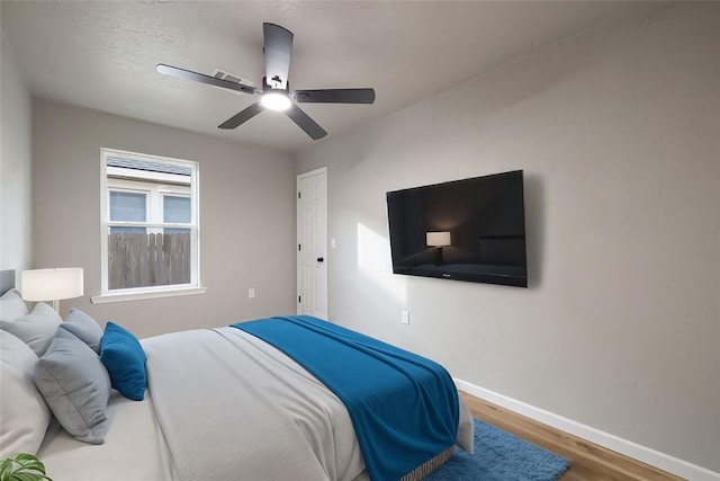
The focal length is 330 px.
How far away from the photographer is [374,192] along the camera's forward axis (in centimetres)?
364

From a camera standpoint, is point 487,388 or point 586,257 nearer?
point 586,257

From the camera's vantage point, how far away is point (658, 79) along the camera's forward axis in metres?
1.88

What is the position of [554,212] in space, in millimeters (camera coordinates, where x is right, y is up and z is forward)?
(1358, 197, 2293)

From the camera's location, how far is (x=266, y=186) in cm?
461

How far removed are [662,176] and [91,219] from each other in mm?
4753

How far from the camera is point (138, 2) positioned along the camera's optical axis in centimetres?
185

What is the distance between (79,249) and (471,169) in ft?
12.8

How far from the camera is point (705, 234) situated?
5.70 feet

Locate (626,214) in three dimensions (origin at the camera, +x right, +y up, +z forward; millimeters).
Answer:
(1616, 157, 1991)

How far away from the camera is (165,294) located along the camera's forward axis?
3.81 m

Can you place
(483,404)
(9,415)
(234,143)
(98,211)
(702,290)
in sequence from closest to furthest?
(9,415), (702,290), (483,404), (98,211), (234,143)

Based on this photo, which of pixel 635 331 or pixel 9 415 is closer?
pixel 9 415

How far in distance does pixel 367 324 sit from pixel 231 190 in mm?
2463

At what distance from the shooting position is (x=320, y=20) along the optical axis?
1.99 meters

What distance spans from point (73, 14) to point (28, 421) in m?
2.22

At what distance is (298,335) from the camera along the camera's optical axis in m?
2.33

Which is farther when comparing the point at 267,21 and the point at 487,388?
the point at 487,388

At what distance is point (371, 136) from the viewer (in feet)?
12.0

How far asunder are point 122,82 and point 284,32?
1810 mm

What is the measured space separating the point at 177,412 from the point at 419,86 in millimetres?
2818

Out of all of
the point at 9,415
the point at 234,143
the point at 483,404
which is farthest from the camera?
the point at 234,143

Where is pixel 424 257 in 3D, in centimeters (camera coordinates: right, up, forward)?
(60, -16, 302)
